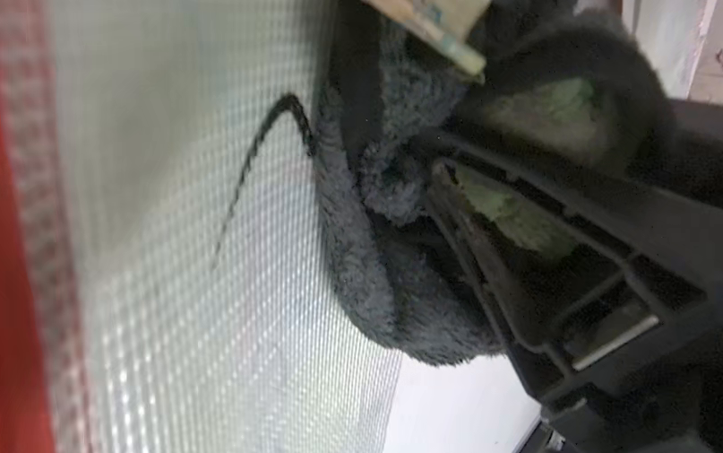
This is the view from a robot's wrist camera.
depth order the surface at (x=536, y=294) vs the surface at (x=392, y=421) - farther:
The surface at (x=392, y=421)
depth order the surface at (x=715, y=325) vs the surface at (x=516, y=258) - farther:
The surface at (x=516, y=258)
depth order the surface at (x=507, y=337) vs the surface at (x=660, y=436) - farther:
The surface at (x=507, y=337)
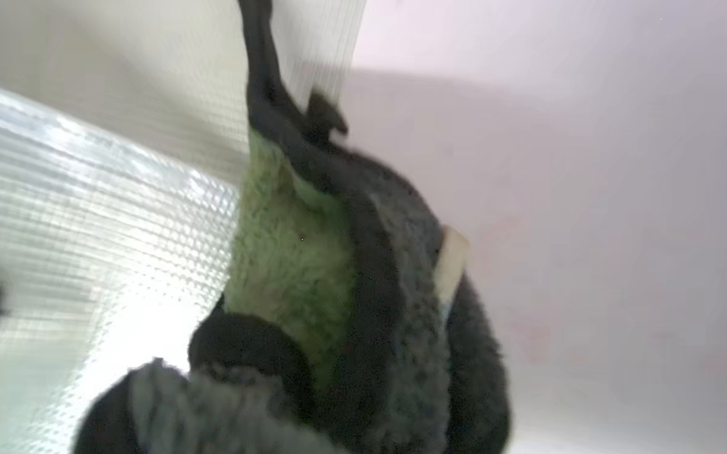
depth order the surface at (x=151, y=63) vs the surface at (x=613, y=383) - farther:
The surface at (x=613, y=383)
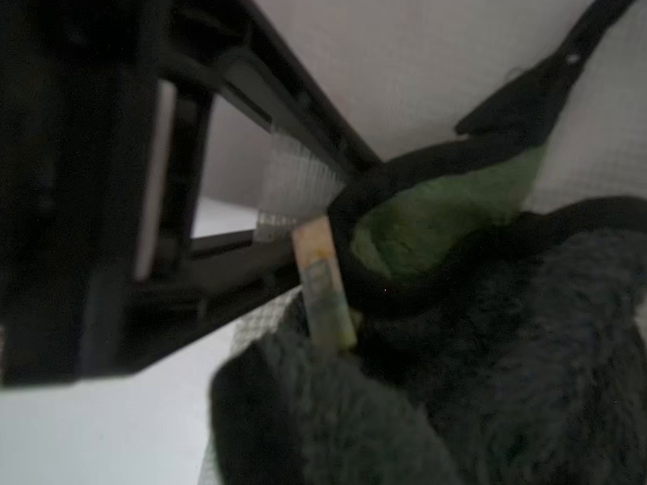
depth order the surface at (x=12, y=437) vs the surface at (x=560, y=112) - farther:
The surface at (x=12, y=437)
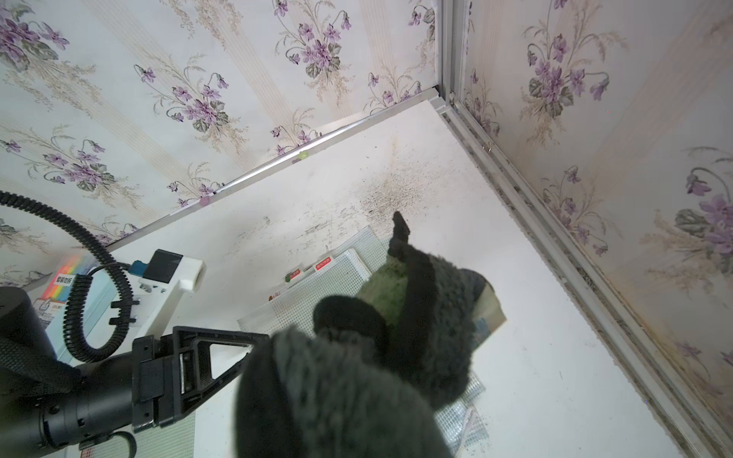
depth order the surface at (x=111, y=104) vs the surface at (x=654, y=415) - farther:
The surface at (x=111, y=104)
